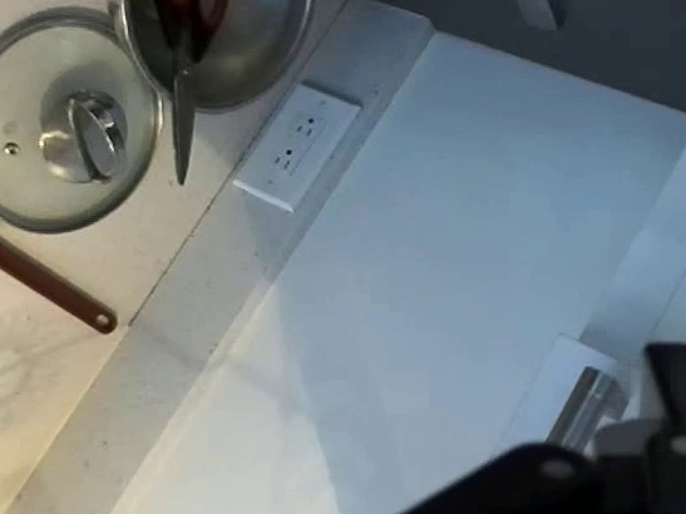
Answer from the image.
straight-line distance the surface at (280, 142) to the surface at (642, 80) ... 14.3 inches
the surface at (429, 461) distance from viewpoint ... 30.3 inches
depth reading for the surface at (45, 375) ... 34.6 inches
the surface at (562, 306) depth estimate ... 30.6 inches
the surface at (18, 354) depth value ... 33.4 inches
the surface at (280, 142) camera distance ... 37.6 inches
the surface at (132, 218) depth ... 34.9 inches
